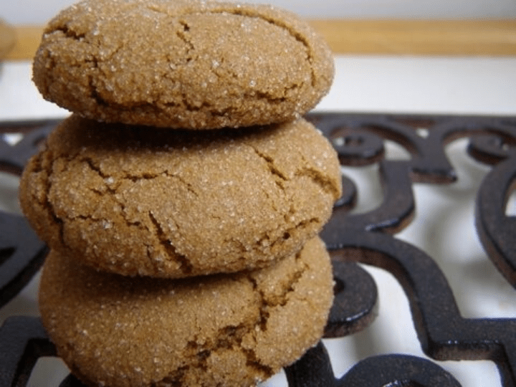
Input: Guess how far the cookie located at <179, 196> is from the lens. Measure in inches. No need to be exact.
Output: 7 in or so.
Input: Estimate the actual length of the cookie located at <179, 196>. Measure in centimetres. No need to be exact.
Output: Best guess, 6 cm.
